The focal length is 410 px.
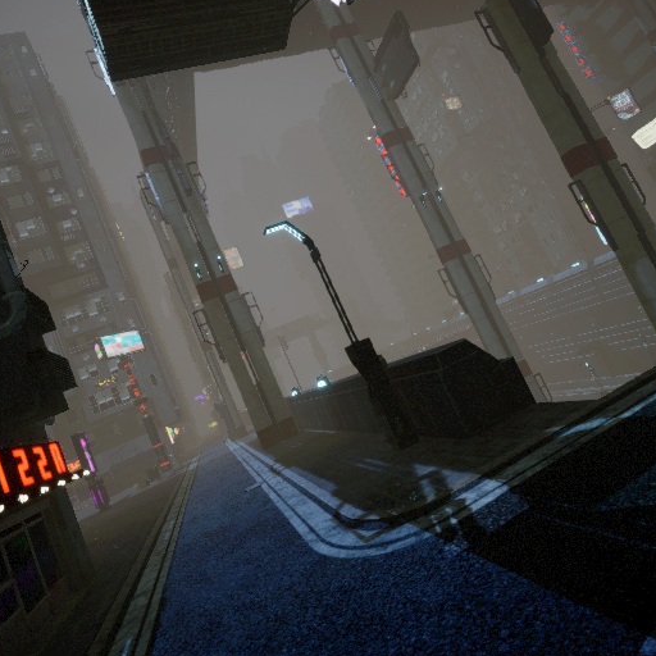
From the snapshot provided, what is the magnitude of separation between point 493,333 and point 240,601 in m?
25.5

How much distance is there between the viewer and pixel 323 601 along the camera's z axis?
5110 mm

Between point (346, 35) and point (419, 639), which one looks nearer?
point (419, 639)

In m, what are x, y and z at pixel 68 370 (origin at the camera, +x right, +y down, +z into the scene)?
(-5.26, 0.88, 7.93)

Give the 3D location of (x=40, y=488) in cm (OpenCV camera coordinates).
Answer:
(-560, 314, 755)

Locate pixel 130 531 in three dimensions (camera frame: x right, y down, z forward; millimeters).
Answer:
(-7591, 7797, 15076)

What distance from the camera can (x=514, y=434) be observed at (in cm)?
830

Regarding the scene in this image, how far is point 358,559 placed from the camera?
230 inches

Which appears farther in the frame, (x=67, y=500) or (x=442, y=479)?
(x=67, y=500)

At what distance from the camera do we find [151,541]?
39.5 ft

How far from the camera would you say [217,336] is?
23041mm

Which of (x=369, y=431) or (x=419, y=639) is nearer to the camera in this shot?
(x=419, y=639)

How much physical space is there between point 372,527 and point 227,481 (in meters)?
12.2

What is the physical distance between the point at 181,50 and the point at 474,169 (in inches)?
2996

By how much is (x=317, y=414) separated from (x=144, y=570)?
11.3m

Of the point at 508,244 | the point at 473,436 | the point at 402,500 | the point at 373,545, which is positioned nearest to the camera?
the point at 373,545

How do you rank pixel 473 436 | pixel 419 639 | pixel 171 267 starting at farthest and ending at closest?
pixel 171 267, pixel 473 436, pixel 419 639

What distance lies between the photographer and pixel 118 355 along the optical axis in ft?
100

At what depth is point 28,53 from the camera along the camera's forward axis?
43.0 meters

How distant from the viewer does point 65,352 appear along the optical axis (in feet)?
122

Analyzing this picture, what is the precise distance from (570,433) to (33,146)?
173 feet

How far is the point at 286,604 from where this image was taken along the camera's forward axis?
5.40m

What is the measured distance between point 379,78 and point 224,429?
50306 millimetres
